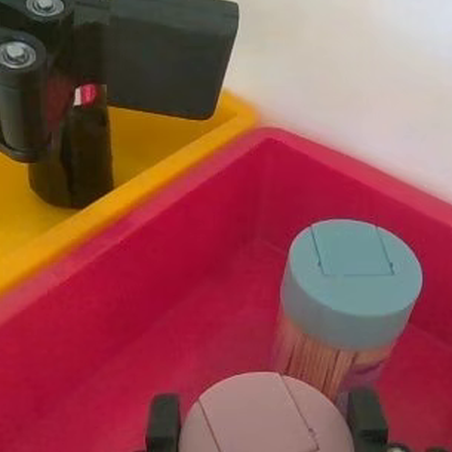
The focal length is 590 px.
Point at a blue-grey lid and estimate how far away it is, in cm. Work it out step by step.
Pixel: (350, 289)
Endpoints: (287, 259), (411, 309)
Size in pixels = √((411 - 287)² + (309 - 259)²) = 134 px
Actual size ≈ 4.6 cm
Distance from the camera = focal length × actual size / size in pixels = 590 × 4.6 / 134 = 20.3 cm
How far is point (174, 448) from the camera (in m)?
0.15
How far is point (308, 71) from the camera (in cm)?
28.2
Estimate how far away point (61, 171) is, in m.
0.30
